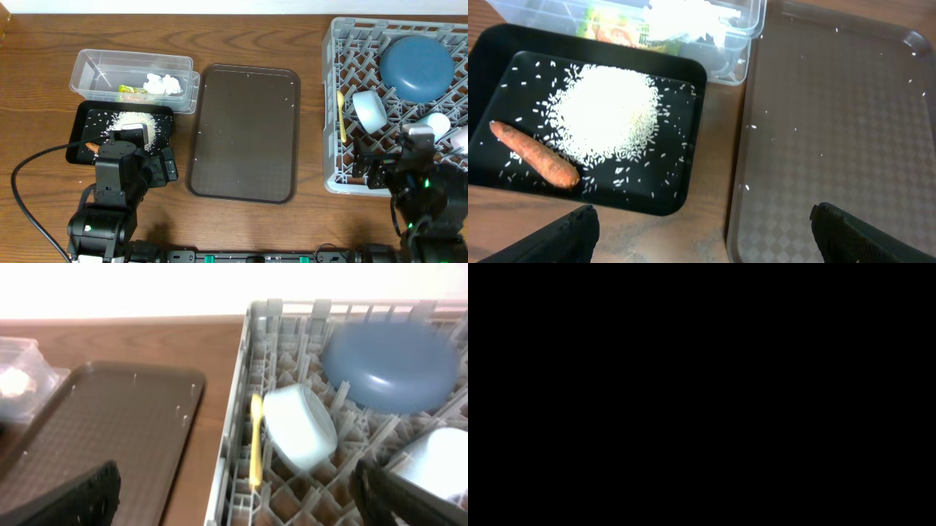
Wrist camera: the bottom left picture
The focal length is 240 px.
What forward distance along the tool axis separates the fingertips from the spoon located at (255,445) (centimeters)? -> 22.3 cm
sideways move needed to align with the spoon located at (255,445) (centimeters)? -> 3.3 cm to the right
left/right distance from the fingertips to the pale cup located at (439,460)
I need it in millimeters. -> 221 mm to the right
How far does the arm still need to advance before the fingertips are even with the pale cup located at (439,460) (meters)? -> 0.129 m
